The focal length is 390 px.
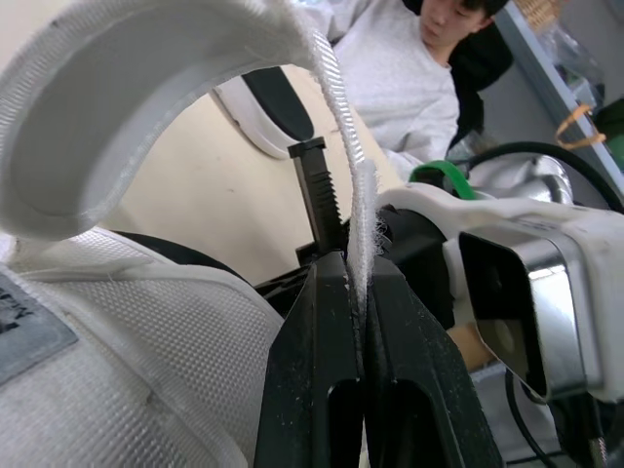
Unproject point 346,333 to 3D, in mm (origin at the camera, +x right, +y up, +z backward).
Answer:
(5, -17, -64)

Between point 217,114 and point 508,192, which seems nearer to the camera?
point 508,192

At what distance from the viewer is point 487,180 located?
0.164 m

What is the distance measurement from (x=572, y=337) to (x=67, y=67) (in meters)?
0.124

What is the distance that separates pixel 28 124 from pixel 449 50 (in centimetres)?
114.9

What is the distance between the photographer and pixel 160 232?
181mm

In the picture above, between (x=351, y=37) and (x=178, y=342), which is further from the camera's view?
(x=351, y=37)

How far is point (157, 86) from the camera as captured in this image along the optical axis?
89 mm

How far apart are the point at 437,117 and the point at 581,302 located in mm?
1057

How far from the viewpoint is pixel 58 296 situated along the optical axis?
0.088 meters

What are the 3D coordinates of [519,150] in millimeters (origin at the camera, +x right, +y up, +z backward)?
(86, 35, -159)

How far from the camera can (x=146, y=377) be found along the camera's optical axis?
87mm

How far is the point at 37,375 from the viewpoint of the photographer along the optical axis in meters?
0.071

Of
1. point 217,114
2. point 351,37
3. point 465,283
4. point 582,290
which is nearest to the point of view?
point 582,290

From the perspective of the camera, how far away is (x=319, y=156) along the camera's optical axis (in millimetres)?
160

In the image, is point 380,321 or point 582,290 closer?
point 380,321

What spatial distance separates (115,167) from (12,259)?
33 millimetres

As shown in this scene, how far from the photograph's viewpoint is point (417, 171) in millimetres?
176

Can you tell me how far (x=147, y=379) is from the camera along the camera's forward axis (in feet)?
0.284

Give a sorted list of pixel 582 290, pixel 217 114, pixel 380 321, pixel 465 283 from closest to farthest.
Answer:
pixel 380 321 → pixel 582 290 → pixel 465 283 → pixel 217 114

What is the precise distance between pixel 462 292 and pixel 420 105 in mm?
994

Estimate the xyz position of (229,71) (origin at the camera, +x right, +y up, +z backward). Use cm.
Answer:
(-2.1, 4.1, -9.6)
